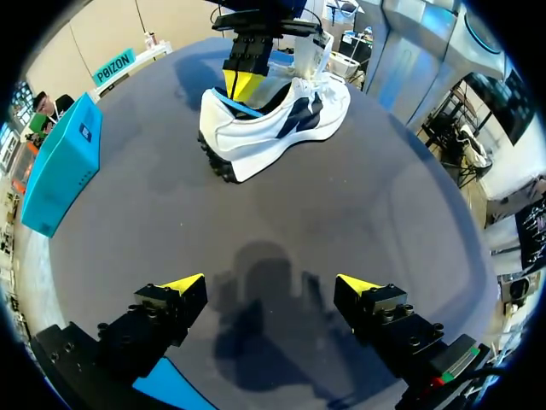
distance camera the surface at <242, 218> about 22.9 cm
Does the surface at <407, 156> or the surface at <328, 69> sit farther from the camera? the surface at <328, 69>
Depth-wise, the surface at <332, 299> or the surface at <303, 183>: which comes first? the surface at <332, 299>
Find the distance between the surface at <233, 237> and the camera. about 22.0 cm
Judging from the image, how far is the surface at <328, 69> from the surface at <332, 299>? about 239.2 cm
Give an estimate of the distance between the surface at <303, 183> and the surface at <242, 218>. about 9.6 cm
